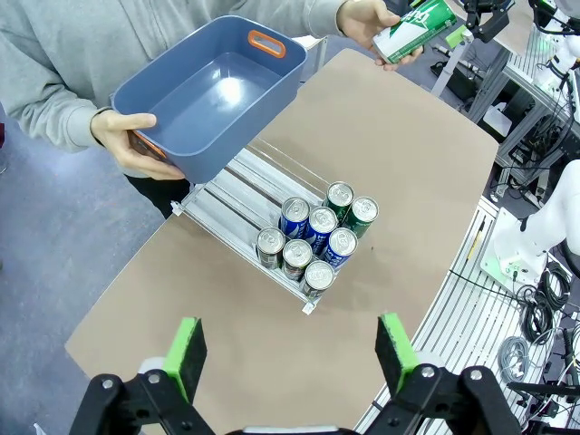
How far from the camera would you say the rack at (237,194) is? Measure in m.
0.738 m
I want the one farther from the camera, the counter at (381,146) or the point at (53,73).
The counter at (381,146)
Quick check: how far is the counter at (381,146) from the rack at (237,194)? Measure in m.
0.392 m
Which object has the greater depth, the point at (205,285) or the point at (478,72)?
The point at (478,72)
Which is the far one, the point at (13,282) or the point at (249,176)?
The point at (13,282)
